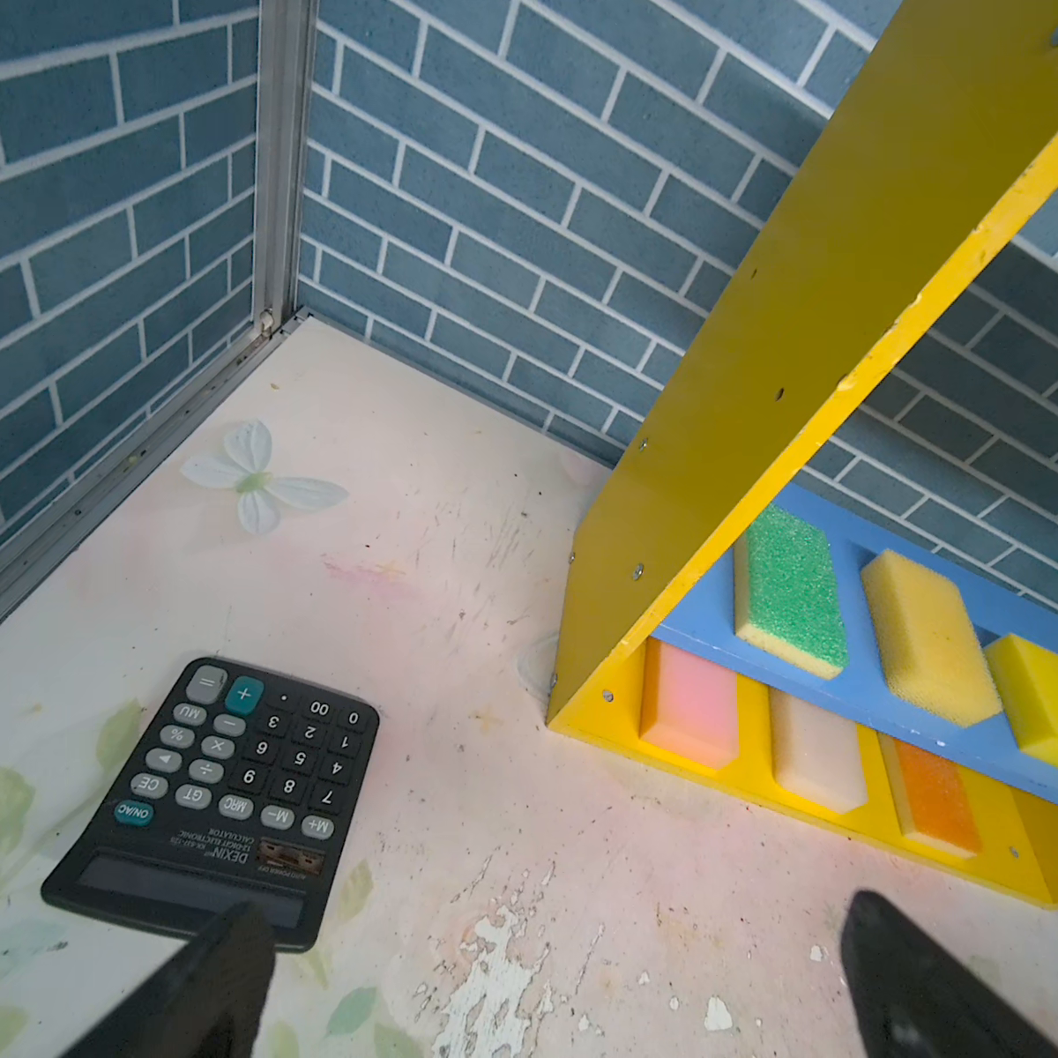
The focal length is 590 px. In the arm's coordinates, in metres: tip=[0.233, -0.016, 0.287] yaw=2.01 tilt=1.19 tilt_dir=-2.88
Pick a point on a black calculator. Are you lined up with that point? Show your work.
Black calculator: pixel (221, 796)
Where the gripper would land if lowered straight down: (306, 1050)
Gap right in the picture ≈ -0.071 m
Gap up in the picture ≈ 0.101 m
Picture right, in the arm's axes = (cos(yaw), sin(yaw)) = (cos(2.01), sin(2.01)) = (-0.425, 0.905)
Picture up, in the arm's axes = (-sin(yaw), cos(yaw)) = (-0.905, -0.425)
Move = gap right × picture right + gap up × picture up = -0.071 × (-0.425, 0.905) + 0.101 × (-0.905, -0.425) = (-0.061, -0.107) m
Goal = tip + move = (0.233, -0.016) + (-0.061, -0.107) = (0.172, -0.123) m
Distance to move = √((-0.061)² + (-0.107)²) = 0.123 m
Lined up (within 0.02 m)? 0.123 ≥ 0.02, so no
